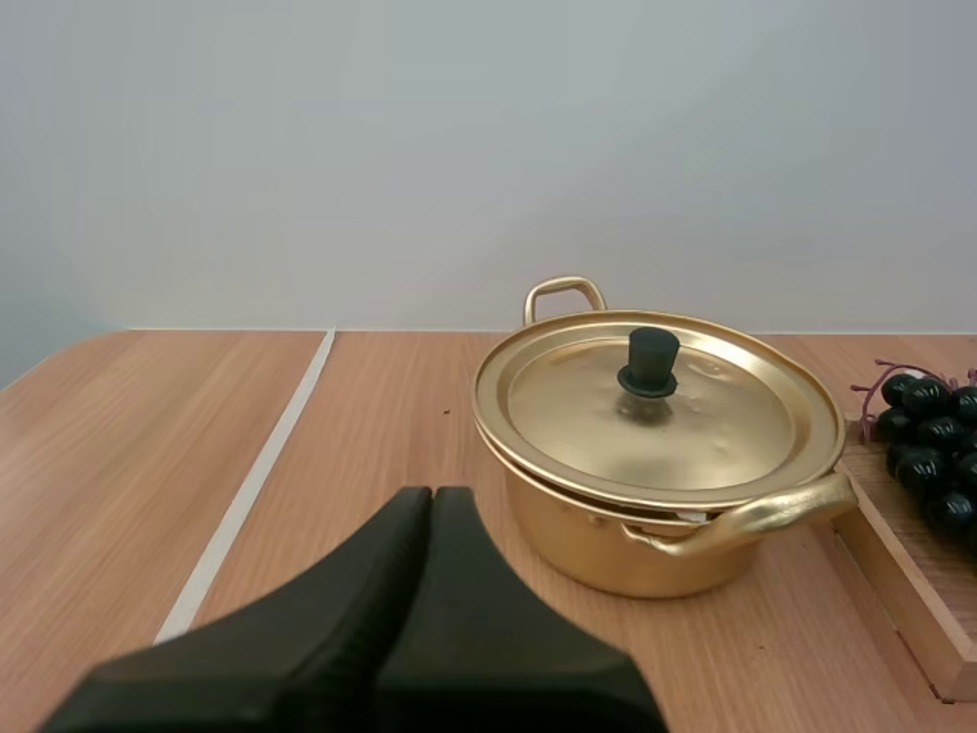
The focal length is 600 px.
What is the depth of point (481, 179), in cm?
43.6
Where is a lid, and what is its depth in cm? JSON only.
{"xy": [632, 408], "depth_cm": 27.0}
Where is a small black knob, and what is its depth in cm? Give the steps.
Pixel: (652, 347)
Endpoints: (647, 396), (650, 327)
Span in pixels = sqrt((650 - 647)^2 + (396 - 327)^2) = 69 px
True span: about 3.2 cm
Depth = focal length * true span / span in pixels = 600 * 3.2 / 69 = 27.8 cm
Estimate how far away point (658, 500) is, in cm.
21.9
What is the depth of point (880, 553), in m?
0.269
